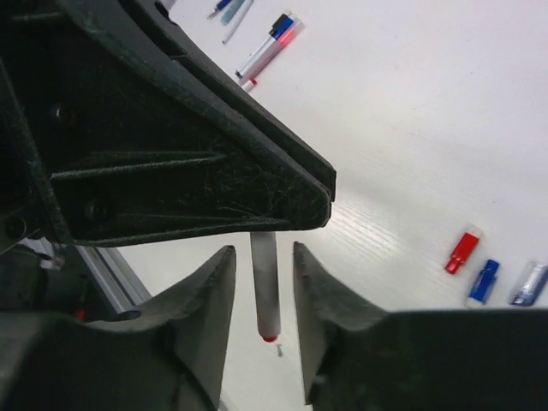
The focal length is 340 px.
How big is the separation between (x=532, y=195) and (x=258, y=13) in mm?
446

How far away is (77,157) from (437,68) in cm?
34.2

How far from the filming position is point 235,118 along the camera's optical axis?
0.10 meters

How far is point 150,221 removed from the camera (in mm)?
107

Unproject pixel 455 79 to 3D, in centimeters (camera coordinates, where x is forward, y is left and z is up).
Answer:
(31.9, -17.1, 12.3)

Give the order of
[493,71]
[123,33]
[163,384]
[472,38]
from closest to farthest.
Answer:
[163,384]
[123,33]
[493,71]
[472,38]

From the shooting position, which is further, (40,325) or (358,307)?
(358,307)

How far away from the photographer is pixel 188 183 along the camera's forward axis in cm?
10.2

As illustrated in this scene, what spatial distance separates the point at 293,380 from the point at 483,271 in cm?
18.4

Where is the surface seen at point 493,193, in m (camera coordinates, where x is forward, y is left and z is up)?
(0.270, -0.176, 0.011)

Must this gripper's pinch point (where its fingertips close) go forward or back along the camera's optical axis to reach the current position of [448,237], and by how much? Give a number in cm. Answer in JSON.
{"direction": "forward", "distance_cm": 12.7}

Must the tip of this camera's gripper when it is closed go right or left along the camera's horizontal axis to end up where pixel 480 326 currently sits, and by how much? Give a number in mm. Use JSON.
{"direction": "right", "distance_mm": 25}

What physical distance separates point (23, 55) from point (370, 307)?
105 millimetres

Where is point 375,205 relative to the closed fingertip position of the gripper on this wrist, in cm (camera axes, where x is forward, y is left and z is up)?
(16.8, -9.9, 2.2)

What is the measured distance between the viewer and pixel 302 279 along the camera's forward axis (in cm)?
9.9

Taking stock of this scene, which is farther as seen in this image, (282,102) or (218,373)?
(282,102)

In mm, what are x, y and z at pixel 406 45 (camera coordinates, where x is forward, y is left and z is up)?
(359, -140, 174)

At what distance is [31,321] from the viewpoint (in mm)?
33

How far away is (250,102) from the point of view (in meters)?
0.11

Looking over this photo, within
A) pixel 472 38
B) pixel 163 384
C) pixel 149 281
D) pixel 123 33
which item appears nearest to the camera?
pixel 163 384

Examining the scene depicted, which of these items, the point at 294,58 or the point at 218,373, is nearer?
the point at 218,373

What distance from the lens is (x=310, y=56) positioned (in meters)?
0.43

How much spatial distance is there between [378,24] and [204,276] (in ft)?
1.30

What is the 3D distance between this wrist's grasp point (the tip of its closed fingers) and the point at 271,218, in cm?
4.6

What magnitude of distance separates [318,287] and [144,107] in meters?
0.07

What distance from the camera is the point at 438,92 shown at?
12.71 inches

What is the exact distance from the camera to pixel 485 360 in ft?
0.10
